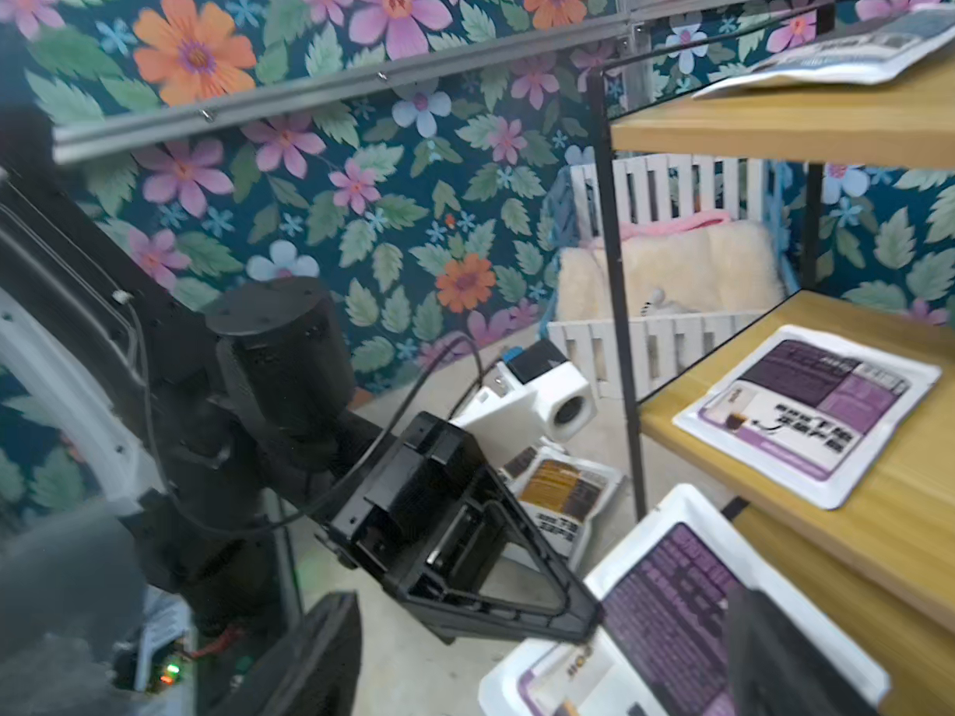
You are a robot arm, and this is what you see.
Query: What distance lies between the purple pouch at (x=661, y=633) and the tips of the gripper?
Result: about 13.2 centimeters
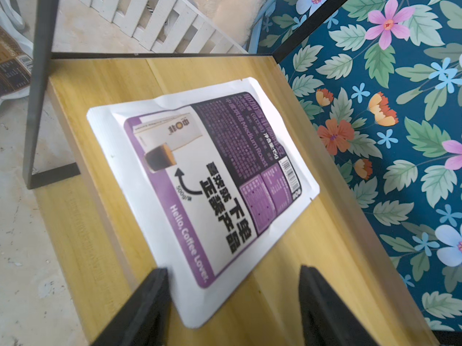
Query: What distance lies between the black frame post at (x=45, y=43) and the tips of the gripper?
Result: about 11.0 centimeters
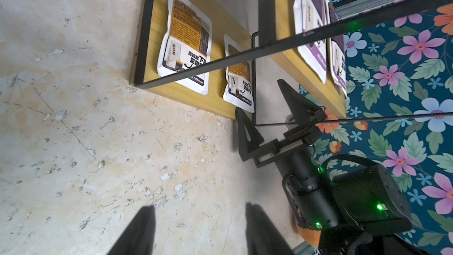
Query: What distance lies between the yellow-brown pouch at (x=185, y=39) and the tips of the gripper?
Result: about 23.9 centimeters
